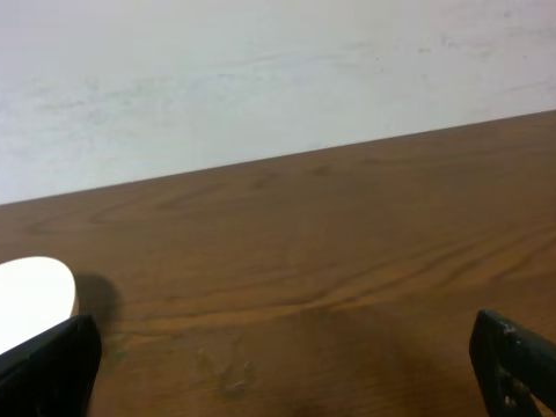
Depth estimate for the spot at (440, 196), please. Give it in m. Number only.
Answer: 0.45
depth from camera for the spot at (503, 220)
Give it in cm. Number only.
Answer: 40
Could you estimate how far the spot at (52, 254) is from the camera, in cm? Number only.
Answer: 47
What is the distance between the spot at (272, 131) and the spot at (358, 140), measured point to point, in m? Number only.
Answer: 0.14
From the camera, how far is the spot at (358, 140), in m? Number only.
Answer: 0.62
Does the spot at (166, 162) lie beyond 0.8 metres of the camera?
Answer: No.
